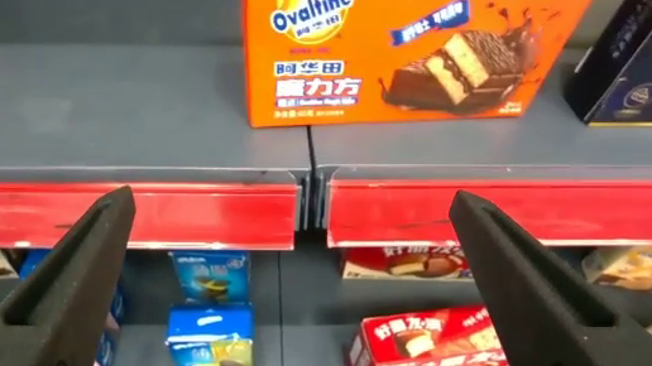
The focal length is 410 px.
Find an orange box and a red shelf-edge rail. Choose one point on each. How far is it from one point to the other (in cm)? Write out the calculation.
Orange box: pixel (367, 54), depth ~ 22.3 cm
Red shelf-edge rail: pixel (8, 215), depth ~ 23.8 cm
Gap in the image plane ~ 22.2 cm
Depth gap = 23.8 - 22.3 = 1.5 cm
Total distance = sqrt(gap in the image plane**2 + depth gap**2) = sqrt(22.2**2 + 1.5**2) = 22.3 cm
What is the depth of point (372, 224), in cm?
23.9
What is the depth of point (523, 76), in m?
0.237
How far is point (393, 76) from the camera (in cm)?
23.4
